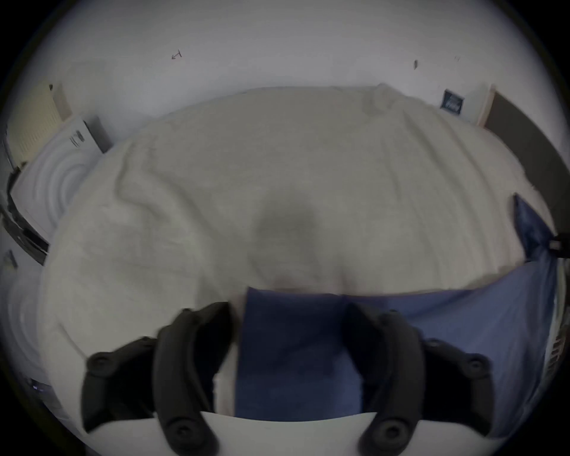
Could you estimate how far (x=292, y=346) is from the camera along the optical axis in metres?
0.091

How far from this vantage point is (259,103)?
0.991 feet

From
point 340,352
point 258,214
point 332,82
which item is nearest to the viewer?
point 340,352

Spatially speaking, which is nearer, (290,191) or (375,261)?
(375,261)

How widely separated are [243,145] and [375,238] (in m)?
0.188

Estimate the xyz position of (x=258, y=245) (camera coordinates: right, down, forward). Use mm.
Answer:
(-20, 12, 124)

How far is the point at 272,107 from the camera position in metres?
0.277

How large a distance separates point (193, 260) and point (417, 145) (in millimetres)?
331

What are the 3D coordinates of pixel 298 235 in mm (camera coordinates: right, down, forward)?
(10, 6, 127)

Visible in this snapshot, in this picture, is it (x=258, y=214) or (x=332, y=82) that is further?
(x=332, y=82)

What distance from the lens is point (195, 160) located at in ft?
0.630

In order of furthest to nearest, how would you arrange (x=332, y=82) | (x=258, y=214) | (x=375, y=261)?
(x=332, y=82)
(x=258, y=214)
(x=375, y=261)

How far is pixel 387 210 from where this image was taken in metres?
0.135

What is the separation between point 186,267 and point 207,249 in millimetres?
23

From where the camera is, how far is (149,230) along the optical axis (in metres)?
0.135

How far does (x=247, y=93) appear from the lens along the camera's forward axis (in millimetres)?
376

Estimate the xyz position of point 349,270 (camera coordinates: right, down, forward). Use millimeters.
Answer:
(45, 29, 111)

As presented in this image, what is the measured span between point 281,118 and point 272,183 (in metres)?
0.164

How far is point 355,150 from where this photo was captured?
18.2 centimetres

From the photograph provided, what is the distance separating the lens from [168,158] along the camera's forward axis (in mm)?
207

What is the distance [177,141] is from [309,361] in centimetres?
35.5

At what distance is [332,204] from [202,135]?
9.58 inches

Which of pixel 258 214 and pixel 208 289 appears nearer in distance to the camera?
pixel 208 289
